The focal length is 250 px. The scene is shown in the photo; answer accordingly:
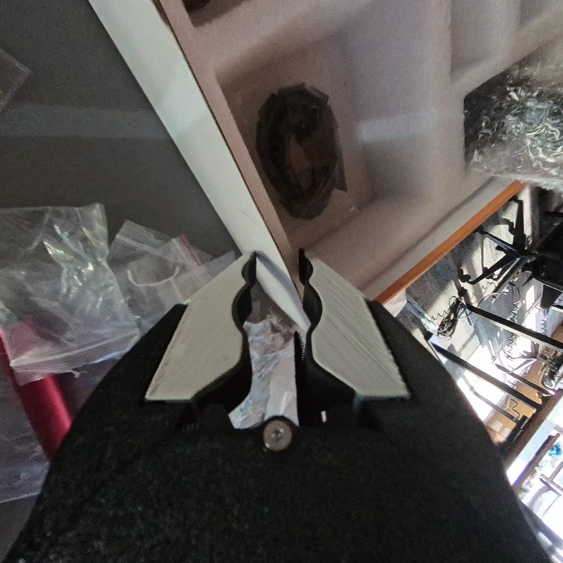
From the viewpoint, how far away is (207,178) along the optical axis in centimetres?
13.2

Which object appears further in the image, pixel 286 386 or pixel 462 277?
pixel 462 277

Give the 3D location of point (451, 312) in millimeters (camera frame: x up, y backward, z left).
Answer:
(-248, -2021, -1376)

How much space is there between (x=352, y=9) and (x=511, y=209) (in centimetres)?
245.9

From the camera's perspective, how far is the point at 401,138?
6.53 inches

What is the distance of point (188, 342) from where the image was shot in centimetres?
7.8

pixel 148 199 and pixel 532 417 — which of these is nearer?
pixel 148 199

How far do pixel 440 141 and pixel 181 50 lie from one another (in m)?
0.156

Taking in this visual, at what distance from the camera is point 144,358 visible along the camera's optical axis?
0.238ft

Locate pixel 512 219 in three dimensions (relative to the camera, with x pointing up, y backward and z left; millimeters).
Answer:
(485, -1924, -1791)

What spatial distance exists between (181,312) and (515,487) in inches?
131.39

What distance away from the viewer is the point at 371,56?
14.9cm

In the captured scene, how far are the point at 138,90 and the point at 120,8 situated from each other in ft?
0.163

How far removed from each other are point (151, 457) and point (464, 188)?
232 mm

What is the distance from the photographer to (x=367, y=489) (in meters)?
0.045

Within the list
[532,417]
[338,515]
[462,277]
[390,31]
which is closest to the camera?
[338,515]

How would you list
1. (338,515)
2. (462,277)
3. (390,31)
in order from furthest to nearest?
(462,277)
(390,31)
(338,515)

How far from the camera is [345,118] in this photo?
0.178 metres

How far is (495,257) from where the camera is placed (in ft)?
6.548

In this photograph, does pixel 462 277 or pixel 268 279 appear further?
pixel 462 277

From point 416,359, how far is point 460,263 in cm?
213.5

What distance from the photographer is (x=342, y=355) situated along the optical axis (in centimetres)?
7.4

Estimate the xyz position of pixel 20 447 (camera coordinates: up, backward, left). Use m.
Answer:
(-0.109, -0.163, 0.173)
